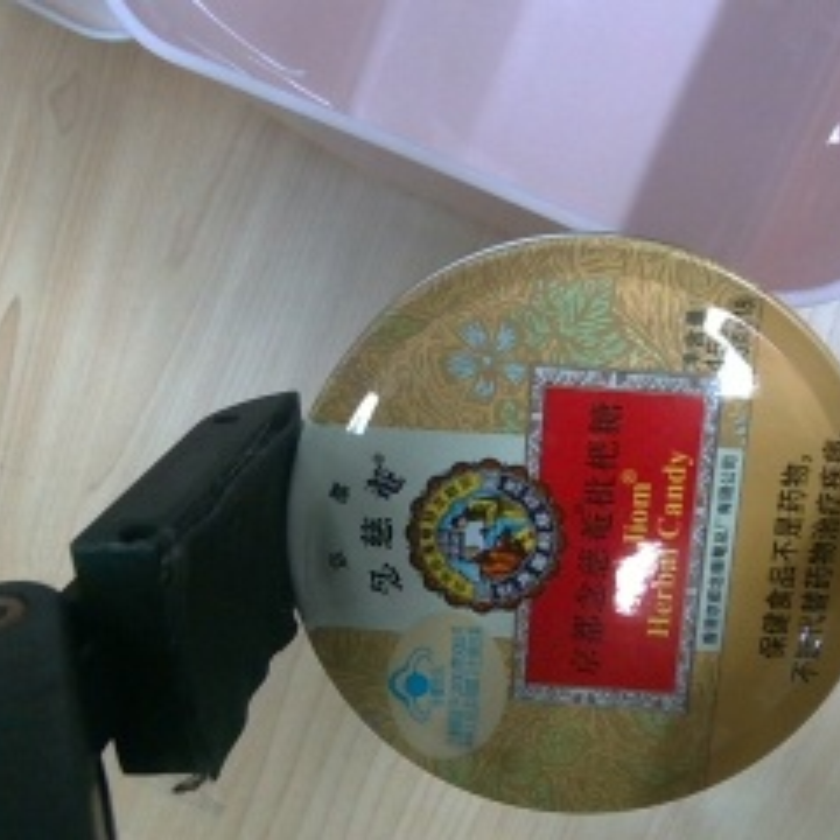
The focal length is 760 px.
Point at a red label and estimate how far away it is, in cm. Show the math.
Pixel: (617, 435)
Opposite edges: (604, 686), (626, 389)
Size in the image = sqrt((626 - 604)^2 + (686 - 389)^2) = 298 px
True size ≈ 3.5 cm
Depth = focal length * true size / size in the image = 760 * 3.5 / 298 = 8.9 cm
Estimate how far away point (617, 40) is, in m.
0.244
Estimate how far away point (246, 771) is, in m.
0.295
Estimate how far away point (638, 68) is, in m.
0.244
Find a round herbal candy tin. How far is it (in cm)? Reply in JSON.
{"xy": [586, 484], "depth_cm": 8.5}
